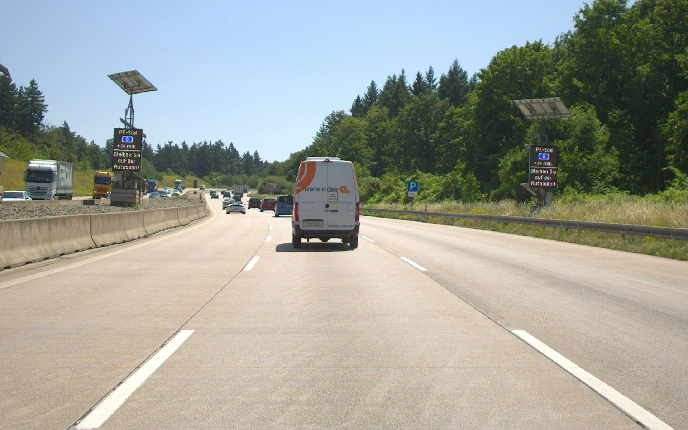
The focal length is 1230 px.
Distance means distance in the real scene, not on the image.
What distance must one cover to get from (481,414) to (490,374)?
1856 millimetres

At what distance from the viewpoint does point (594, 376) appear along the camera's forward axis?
10589 millimetres

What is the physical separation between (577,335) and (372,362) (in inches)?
131

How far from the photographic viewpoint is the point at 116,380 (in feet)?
33.5

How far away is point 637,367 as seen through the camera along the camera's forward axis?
1113 cm

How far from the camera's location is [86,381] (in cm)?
1018

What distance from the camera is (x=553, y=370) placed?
35.8 ft

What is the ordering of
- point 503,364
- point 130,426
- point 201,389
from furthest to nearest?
1. point 503,364
2. point 201,389
3. point 130,426

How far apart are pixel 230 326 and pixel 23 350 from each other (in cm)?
299

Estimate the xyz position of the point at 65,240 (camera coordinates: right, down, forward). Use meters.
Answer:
(-7.11, 0.75, 31.52)

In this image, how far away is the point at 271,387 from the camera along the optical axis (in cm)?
994

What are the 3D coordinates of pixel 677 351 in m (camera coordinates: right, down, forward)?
(3.37, 1.41, 12.31)

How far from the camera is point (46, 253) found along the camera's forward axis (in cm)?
2897

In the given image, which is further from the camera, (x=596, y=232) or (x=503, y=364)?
(x=596, y=232)

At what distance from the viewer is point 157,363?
1123cm

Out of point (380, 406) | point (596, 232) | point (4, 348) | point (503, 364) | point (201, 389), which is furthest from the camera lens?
point (596, 232)

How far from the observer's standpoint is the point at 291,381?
33.5ft

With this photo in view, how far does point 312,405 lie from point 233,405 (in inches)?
22.8

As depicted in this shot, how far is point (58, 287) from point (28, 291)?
3.66 feet

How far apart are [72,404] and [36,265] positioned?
18446 mm

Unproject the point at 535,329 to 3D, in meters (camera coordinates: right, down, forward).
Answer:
(2.27, 1.39, 14.36)

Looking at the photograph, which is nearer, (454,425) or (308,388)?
(454,425)
